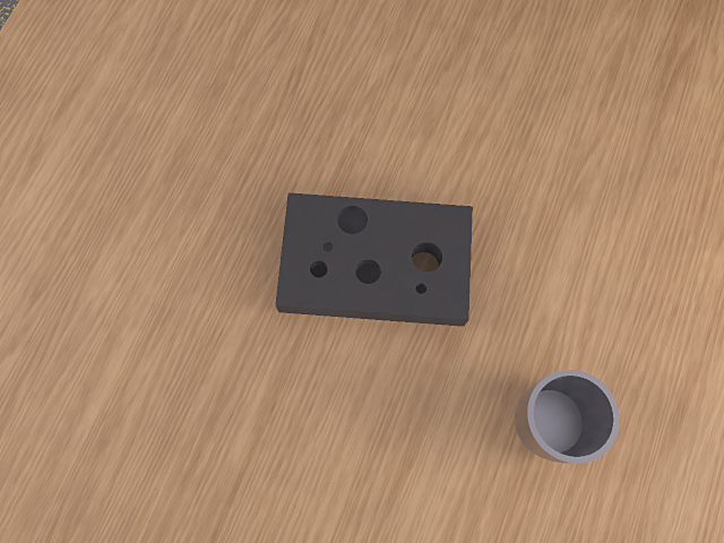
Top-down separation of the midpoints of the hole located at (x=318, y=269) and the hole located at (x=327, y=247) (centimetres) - 2.1 cm
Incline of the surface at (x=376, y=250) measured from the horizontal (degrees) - 0 degrees
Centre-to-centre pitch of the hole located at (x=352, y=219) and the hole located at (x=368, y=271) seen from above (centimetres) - 4.9 cm
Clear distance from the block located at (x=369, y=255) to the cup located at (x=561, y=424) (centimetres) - 7.4 cm
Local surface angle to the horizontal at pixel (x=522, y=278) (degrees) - 0 degrees
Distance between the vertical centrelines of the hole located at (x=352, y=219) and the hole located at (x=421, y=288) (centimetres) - 8.6 cm
